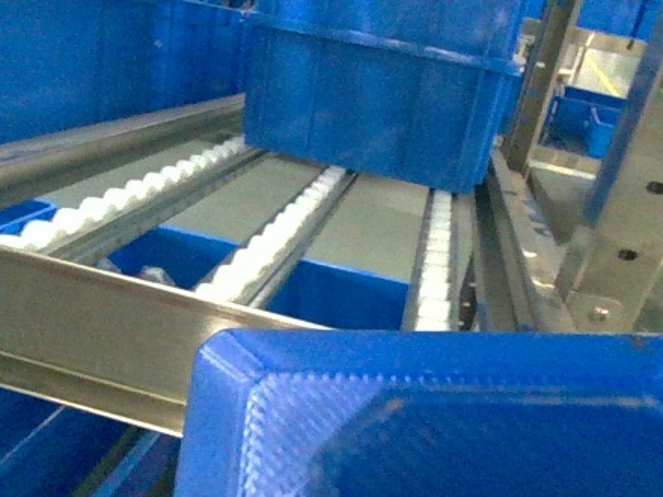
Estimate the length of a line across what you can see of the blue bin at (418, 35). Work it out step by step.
Real size ≈ 31.5 cm
Endpoints: (258, 3), (512, 54)
Apparent size = √((512 − 258)² + (54 − 3)²) = 259 px
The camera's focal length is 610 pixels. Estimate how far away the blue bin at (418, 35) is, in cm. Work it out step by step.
Depth = focal length × real size ÷ apparent size = 610 × 31.5 ÷ 259 = 74.2 cm
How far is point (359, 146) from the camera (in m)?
0.794
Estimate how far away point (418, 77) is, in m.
0.742
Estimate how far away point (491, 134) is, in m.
0.767
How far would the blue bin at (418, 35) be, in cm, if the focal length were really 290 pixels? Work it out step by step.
Depth = focal length × real size ÷ apparent size = 290 × 31.5 ÷ 259 = 35.3 cm
